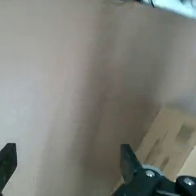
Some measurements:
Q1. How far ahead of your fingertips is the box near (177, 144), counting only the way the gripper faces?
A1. approx. 30.4cm

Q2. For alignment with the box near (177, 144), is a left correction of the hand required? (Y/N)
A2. N

